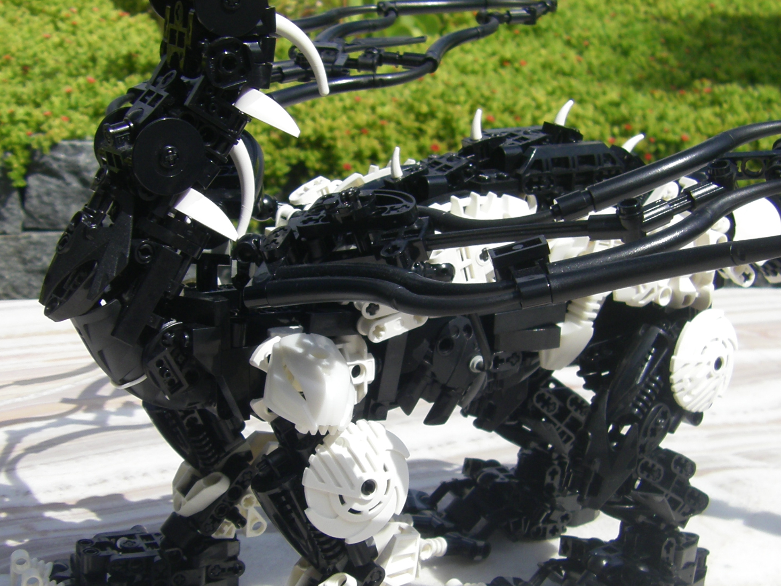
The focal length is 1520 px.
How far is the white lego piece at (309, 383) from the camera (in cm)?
46.3
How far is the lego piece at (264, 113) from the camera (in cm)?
49.4
